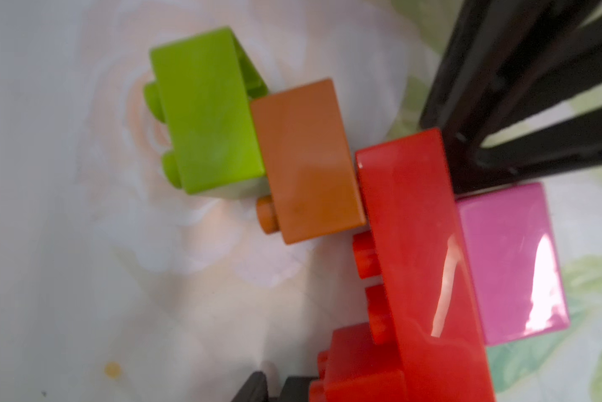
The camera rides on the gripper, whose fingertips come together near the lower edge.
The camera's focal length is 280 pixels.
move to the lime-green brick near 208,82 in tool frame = Left by 3cm, up by 9cm, forward by 1cm.
